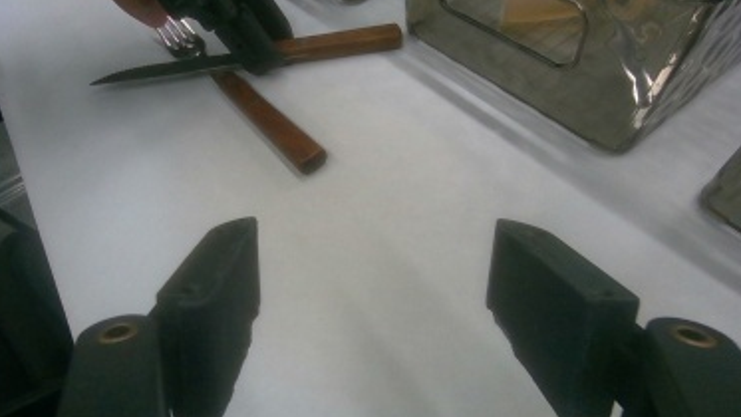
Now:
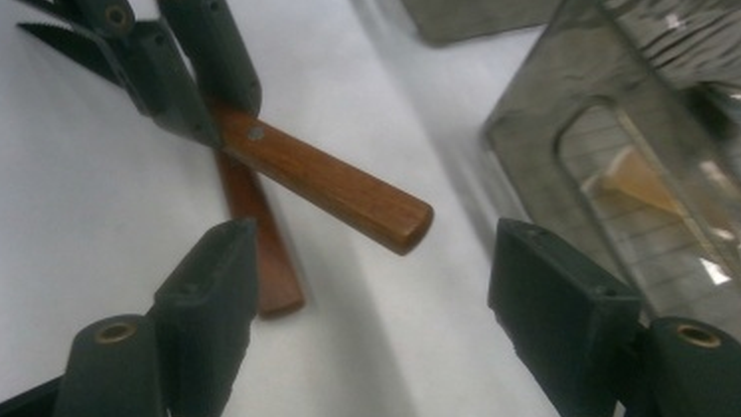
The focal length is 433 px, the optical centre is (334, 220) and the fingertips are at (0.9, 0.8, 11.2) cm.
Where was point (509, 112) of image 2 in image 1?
[419, 16]
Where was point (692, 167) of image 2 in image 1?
out of view
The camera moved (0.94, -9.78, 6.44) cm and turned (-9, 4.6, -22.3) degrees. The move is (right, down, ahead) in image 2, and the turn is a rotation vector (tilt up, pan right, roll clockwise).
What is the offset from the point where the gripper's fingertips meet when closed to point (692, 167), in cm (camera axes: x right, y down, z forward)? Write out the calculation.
Match in image 1: out of view, so can't triangulate
Depth ~ 10.7 cm
Right of the camera ~ 9.0 cm
Down from the camera ~ -1.3 cm
From the fingertips = (right, down, depth) - fingertips = (9.0, -1.3, 10.7) - (0.9, 0.8, 11.2) = (8.1, -2.1, -0.5) cm
Between the fingers? no
